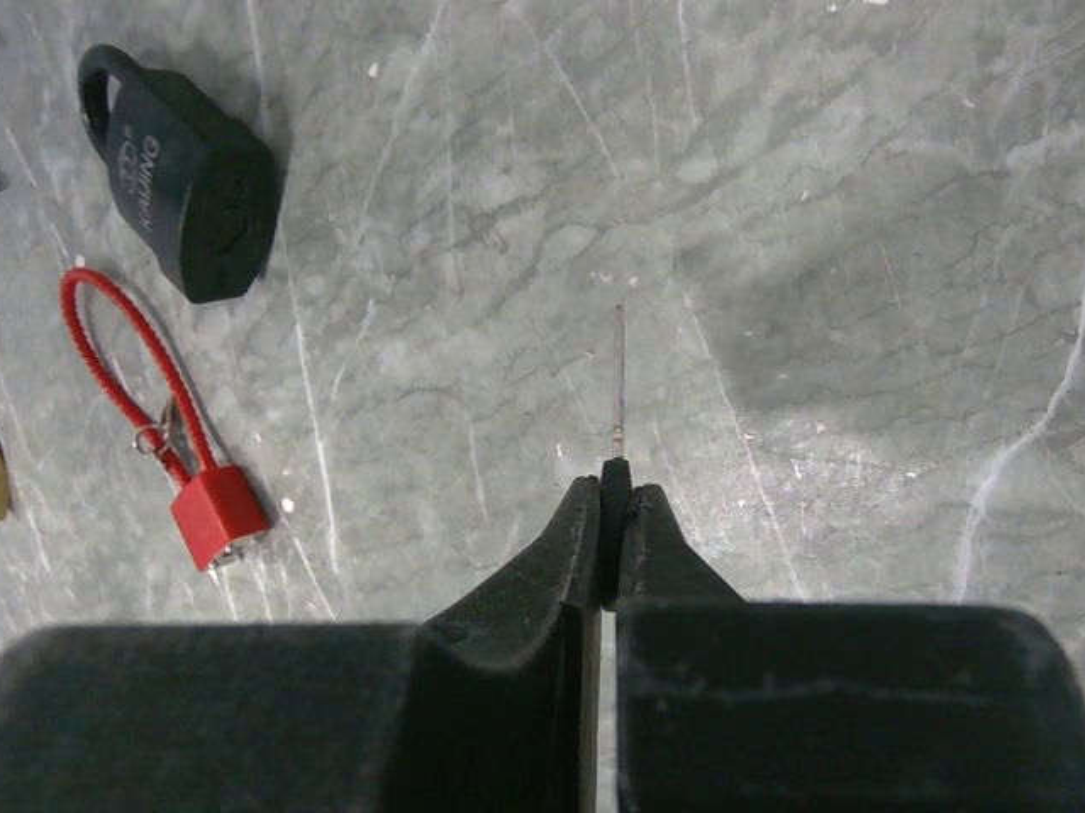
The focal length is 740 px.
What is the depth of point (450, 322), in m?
0.215
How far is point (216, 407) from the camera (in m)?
0.292
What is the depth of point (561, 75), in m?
0.172
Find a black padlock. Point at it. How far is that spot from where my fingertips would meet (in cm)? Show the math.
Where the fingertips would meet: at (625, 495), depth ≈ 14.9 cm
Black padlock: at (194, 178), depth ≈ 20.8 cm
Ahead = object depth - fingertip depth = 20.8 - 14.9 = 5.9 cm
Right of the fingertips ≈ -12.6 cm
Down from the fingertips ≈ -8.3 cm
Total distance = √(ahead² + right² + down²) = √(5.9² + (-12.6)² + (-8.3)²) = 16.2 cm
